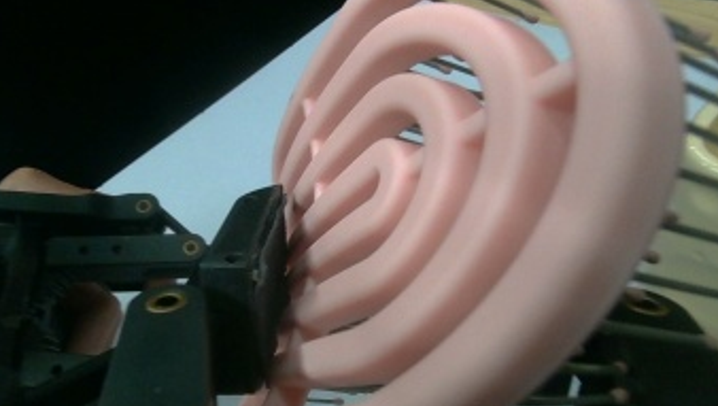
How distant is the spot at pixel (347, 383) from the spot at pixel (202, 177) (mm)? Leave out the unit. 362
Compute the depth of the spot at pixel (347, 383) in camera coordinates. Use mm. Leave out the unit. 72
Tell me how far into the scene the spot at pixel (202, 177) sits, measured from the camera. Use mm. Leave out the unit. 403
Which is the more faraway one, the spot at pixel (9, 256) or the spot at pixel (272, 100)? spot at pixel (272, 100)
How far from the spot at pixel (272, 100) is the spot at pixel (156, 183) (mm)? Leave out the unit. 136
